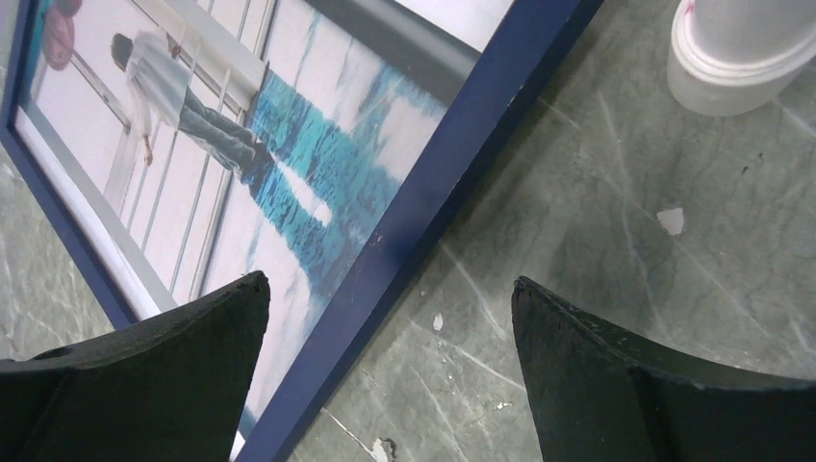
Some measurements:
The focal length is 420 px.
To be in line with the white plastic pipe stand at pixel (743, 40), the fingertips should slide 8 cm right.
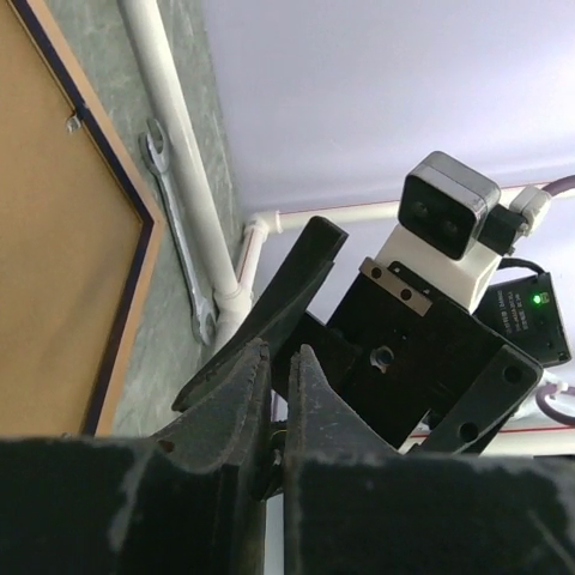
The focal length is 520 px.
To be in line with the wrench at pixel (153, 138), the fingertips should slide 13 cm left.
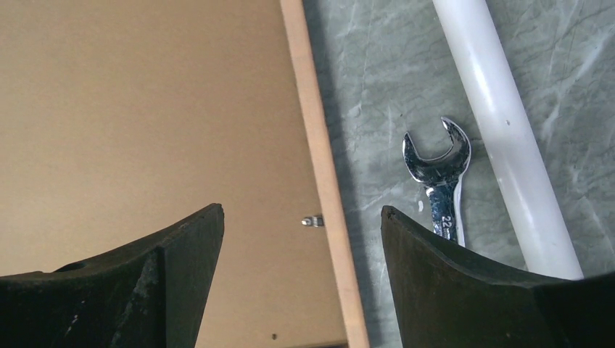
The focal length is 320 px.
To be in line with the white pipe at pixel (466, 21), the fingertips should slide 9 cm right.
